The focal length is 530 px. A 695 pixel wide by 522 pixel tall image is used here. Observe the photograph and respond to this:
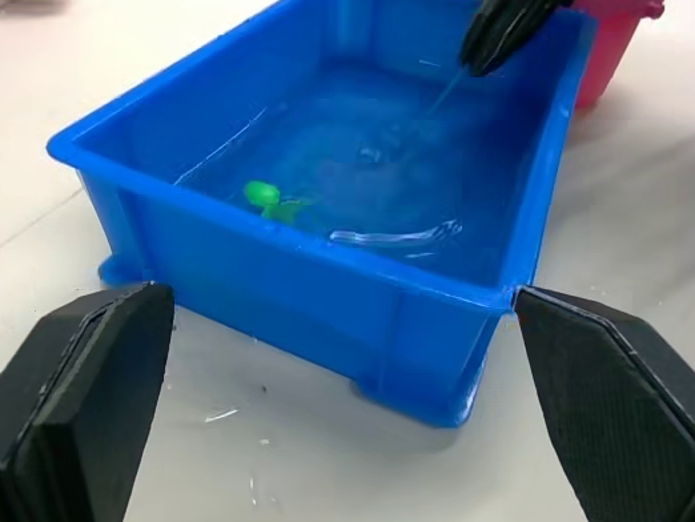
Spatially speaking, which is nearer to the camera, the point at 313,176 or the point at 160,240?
the point at 160,240

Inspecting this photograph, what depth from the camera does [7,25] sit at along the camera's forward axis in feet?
1.619

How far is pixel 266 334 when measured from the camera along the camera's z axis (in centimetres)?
23.0

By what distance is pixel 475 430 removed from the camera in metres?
0.220

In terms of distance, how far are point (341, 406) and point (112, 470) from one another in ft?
0.541

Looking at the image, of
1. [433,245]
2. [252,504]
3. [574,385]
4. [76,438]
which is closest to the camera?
[76,438]

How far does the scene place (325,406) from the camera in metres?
0.224

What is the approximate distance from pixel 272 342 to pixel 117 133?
0.115 metres

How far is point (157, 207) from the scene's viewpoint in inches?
7.76

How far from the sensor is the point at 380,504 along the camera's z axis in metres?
0.197

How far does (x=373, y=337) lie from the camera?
0.197 meters

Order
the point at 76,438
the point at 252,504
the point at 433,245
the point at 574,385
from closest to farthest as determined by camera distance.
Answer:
the point at 76,438
the point at 574,385
the point at 252,504
the point at 433,245

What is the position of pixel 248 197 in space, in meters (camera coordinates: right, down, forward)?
(-0.056, -0.036, 0.292)

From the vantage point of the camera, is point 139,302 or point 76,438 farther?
point 139,302

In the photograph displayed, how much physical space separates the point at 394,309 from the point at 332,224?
0.361 feet

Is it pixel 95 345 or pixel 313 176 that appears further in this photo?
pixel 313 176

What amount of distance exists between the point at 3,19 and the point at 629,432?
63.6 centimetres

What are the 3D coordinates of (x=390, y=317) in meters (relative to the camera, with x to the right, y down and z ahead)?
(0.015, 0.020, 0.183)

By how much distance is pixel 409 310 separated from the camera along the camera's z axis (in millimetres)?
177

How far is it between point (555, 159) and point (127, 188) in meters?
0.176

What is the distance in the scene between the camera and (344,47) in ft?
1.299

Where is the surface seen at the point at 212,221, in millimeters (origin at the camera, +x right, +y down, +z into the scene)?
(-47, -14, 178)
